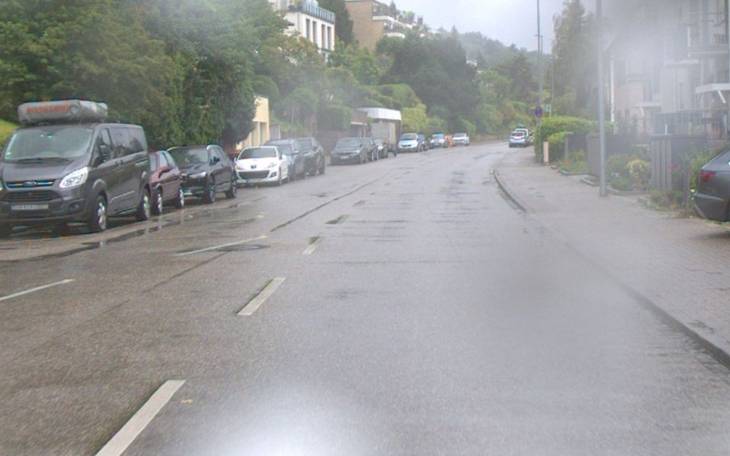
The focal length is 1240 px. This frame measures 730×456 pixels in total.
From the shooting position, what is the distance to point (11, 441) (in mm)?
6841

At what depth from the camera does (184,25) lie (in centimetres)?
4087

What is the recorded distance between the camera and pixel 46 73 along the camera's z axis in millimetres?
32787

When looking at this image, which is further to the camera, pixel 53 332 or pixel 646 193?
pixel 646 193

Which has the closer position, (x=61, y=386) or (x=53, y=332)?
(x=61, y=386)

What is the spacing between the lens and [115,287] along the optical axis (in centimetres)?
1458

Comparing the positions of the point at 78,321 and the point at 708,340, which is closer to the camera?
the point at 708,340

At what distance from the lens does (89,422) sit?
23.9 feet

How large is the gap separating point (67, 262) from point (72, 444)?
15531 millimetres

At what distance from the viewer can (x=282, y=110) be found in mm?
78971

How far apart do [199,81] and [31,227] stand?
26.3 m

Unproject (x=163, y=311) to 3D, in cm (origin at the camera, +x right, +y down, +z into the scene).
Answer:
(-195, 76, 1225)

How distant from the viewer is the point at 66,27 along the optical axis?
3369cm

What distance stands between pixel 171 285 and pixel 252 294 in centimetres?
123

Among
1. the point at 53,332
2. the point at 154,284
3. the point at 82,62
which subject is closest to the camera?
the point at 53,332

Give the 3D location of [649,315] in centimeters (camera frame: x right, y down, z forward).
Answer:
(270, 79, 1165)

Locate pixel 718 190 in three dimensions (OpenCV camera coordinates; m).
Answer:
(4.95, -0.49, 17.08)

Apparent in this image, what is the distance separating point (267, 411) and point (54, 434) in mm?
1249

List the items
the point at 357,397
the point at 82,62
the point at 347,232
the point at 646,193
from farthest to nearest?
the point at 82,62
the point at 646,193
the point at 347,232
the point at 357,397

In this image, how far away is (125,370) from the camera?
8.87m

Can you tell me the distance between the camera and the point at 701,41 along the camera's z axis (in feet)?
139

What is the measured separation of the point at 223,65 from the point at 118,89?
15569 millimetres

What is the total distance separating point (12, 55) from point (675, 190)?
17639mm
